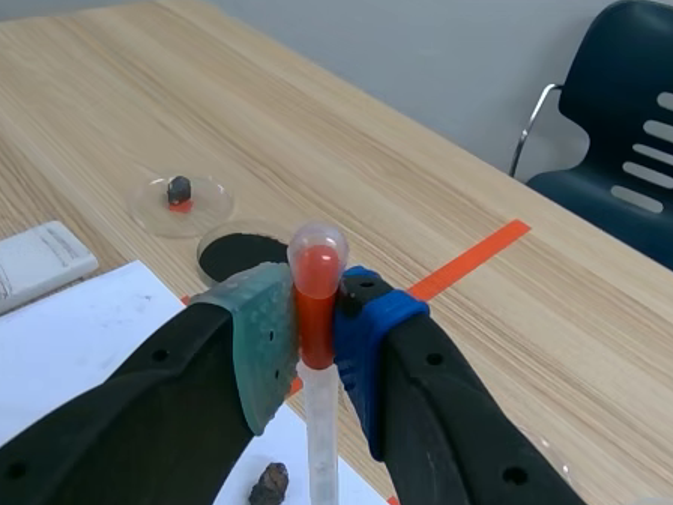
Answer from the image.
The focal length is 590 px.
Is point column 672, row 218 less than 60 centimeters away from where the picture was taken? No
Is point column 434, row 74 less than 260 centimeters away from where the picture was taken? Yes
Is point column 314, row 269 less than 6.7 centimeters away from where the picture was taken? No
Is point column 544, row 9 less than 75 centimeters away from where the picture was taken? No
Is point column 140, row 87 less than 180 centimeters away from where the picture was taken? Yes
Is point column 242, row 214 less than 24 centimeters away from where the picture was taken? No
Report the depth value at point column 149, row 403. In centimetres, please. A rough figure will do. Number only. 8
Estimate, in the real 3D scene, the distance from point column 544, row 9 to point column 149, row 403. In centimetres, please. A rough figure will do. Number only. 121
